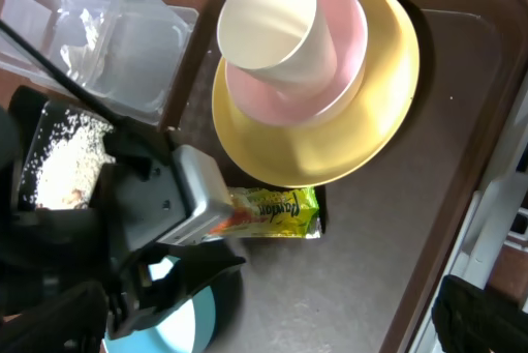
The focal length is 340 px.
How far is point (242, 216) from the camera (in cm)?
30.2
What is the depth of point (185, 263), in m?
0.212
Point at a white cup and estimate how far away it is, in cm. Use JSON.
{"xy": [273, 31], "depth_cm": 23.1}
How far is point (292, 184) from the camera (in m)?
0.286
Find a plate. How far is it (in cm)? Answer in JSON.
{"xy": [296, 156], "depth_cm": 29.6}
